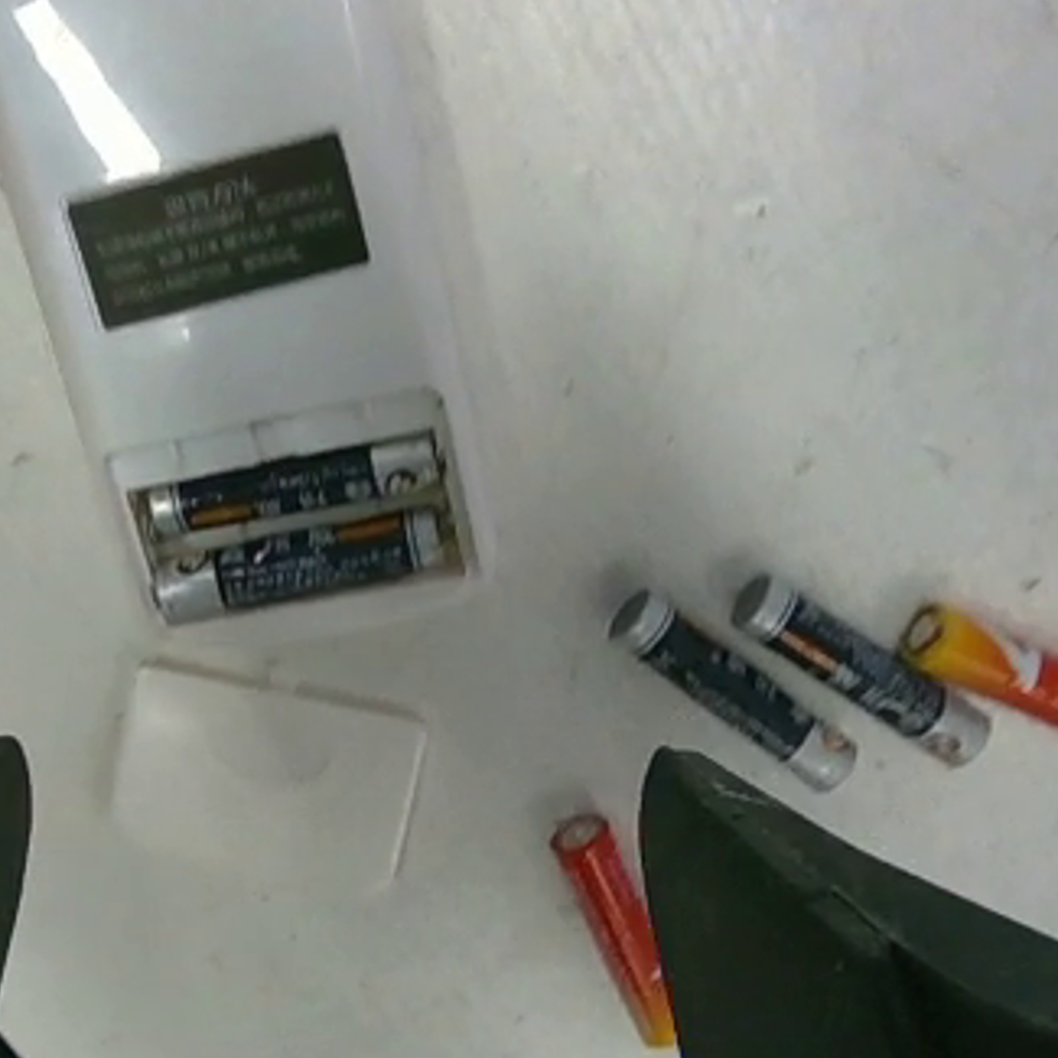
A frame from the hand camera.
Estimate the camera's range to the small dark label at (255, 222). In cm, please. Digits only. 16
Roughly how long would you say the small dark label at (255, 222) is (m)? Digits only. 0.04
